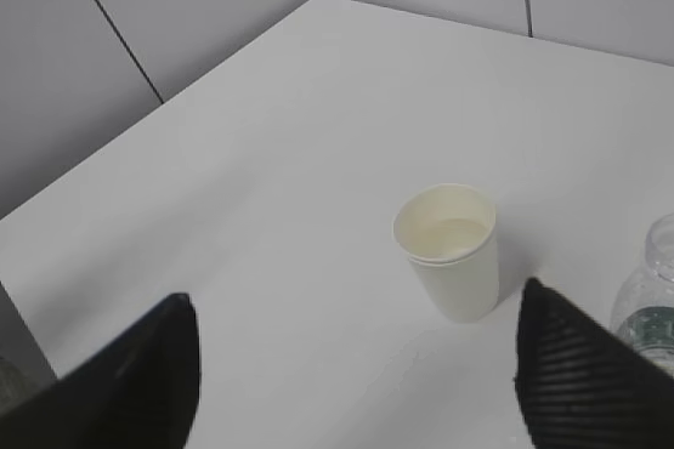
[INFO] the cup seen at (446, 226) width (real): 0.06 metres
[INFO] viewer distance to the cup seen at (446, 226): 0.46 metres
[INFO] the cup seen at (446, 226) actual length: 0.10 metres
